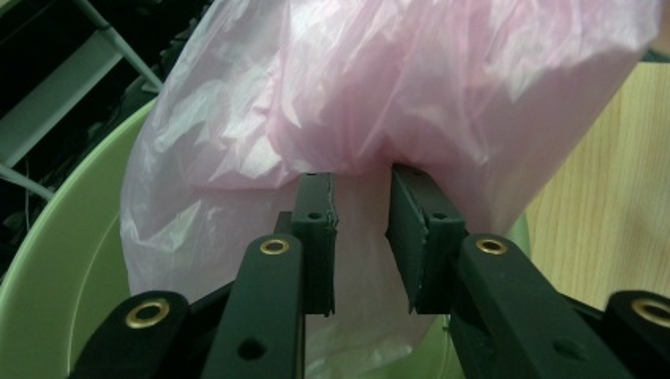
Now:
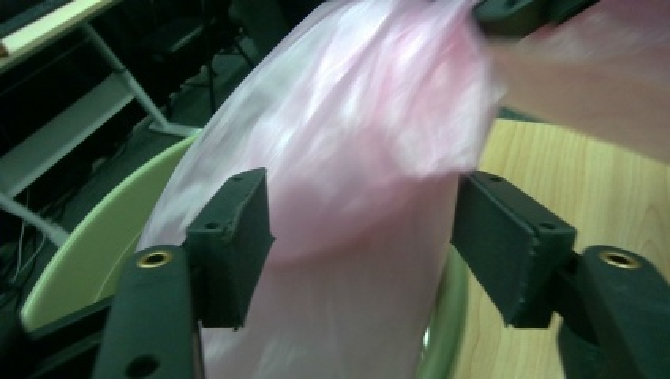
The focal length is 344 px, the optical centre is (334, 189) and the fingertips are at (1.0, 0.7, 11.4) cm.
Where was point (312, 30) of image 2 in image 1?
out of view
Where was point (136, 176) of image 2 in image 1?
[116, 135]
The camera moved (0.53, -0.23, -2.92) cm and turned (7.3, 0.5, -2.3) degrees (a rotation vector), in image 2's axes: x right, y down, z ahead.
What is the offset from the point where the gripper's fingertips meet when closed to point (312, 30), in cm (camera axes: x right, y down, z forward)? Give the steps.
Same point in image 1: out of view, so can't triangulate
Depth by eye ≈ 13.0 cm
Right of the camera = (x - centre x) · depth / focal length = (312 - 334) · 13.0 / 344 = -0.8 cm
Down from the camera = (y - centre y) · depth / focal length = (30 - 189) · 13.0 / 344 = -6.0 cm
From the fingertips = (right, down, depth) - fingertips = (-0.8, -6.0, 13.0) - (1.0, 0.7, 11.4) = (-1.8, -6.7, 1.6) cm
Between the fingers? no
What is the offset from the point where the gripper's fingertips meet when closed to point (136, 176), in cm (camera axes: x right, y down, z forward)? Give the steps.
Same point in image 1: (116, 135)
Lens distortion: small
Without the rotation = (116, 135) rotated by (-7.3, -0.5, 2.3) degrees = (116, 170)
Disparity in x = 116 - 136 = -20 px
Pixels from centre = 116 - 334 = -218 px
Depth = (focal length · move right - pixels from centre · move ahead) / disparity = (344 · 0.53 - (-218) · (-2.92)) / (-20) = (182.32 - 636.56) / (-20) = -454.24 / (-20) = 22.7 cm
Right of the camera ≈ -13.2 cm
Down from the camera ≈ -0.9 cm
From the fingertips = (right, down, depth) - fingertips = (-13.2, -0.9, 22.7) - (1.0, 0.7, 11.4) = (-14.2, -1.6, 11.3) cm
Between the fingers? no
